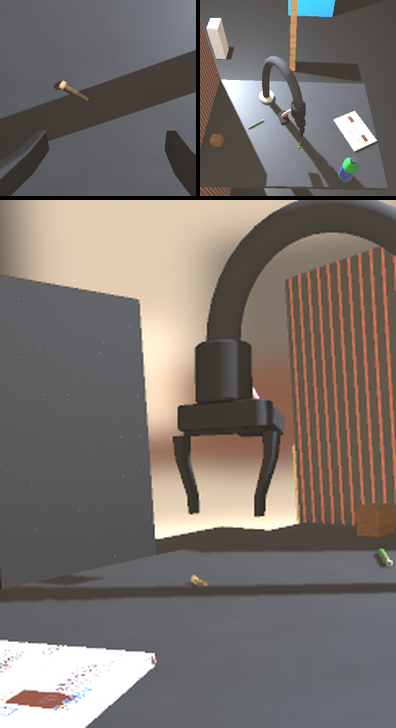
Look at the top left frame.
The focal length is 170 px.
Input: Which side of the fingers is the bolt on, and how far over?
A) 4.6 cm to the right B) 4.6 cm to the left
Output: B
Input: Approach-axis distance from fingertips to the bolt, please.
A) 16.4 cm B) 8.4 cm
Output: B
